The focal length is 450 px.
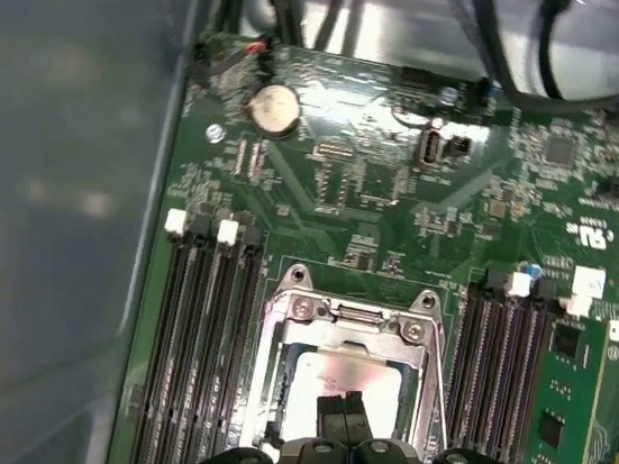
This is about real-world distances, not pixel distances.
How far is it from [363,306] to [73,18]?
0.136 meters

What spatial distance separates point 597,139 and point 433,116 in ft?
0.236

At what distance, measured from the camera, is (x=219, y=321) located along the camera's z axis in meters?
0.185

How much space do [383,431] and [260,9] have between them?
19.4 centimetres

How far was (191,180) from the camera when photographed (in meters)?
0.190

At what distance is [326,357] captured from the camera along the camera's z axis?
179mm

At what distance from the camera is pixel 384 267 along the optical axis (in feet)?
0.615

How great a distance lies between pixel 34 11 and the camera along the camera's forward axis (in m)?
0.094

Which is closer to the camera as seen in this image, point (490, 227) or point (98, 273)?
point (98, 273)

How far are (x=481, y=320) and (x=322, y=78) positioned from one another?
12.2cm

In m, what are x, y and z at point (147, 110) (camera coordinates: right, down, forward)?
(-0.059, -0.045, 0.164)

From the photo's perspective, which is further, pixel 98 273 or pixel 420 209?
pixel 420 209

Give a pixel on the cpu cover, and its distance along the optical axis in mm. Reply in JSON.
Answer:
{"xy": [352, 321], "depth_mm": 181}

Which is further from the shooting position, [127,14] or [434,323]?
[434,323]

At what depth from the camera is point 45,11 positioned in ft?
0.319

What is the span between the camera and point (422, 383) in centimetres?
18.2

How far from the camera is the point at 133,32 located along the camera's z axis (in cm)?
14.1

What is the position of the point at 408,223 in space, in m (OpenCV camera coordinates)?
(0.042, -0.004, 0.188)
